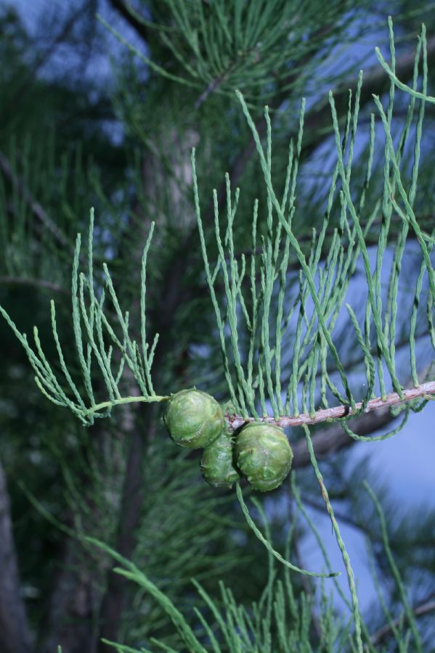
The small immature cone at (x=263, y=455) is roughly 22 millimeters across.
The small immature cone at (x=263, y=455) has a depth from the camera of 343 millimeters.
